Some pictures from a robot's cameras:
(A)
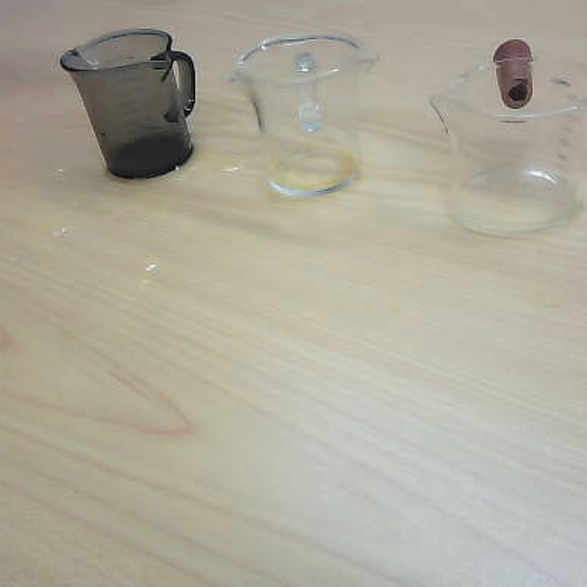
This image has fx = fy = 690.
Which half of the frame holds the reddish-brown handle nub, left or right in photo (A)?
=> right
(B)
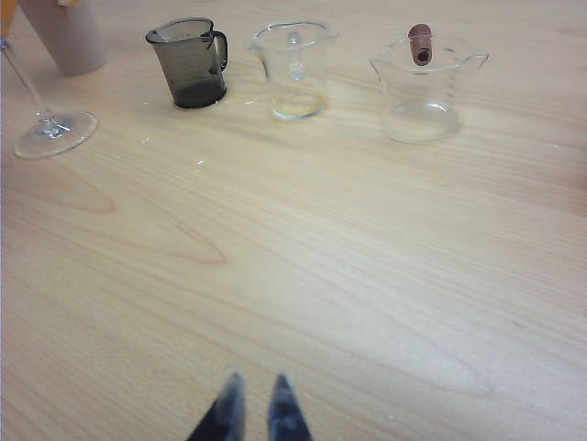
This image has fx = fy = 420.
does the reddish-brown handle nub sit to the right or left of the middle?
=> right
